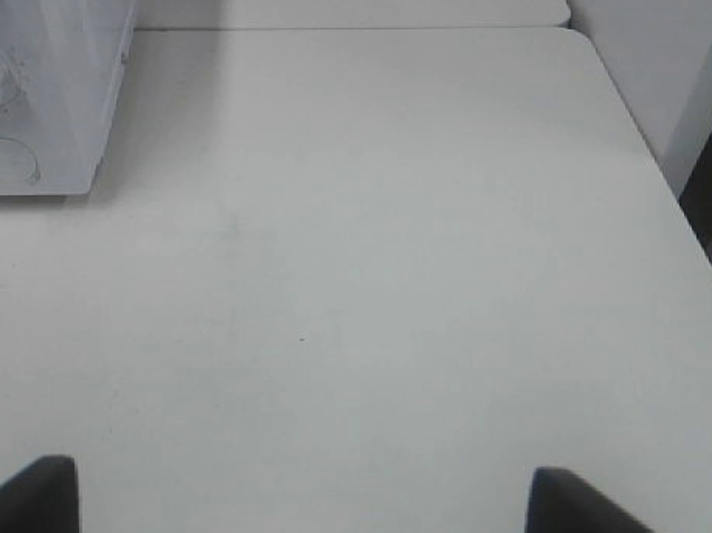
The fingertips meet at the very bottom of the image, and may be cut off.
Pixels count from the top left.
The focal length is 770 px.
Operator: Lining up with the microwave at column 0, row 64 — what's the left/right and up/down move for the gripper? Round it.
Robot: left: 16 centimetres, up: 5 centimetres
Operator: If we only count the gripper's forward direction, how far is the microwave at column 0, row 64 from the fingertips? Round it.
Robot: 35 centimetres
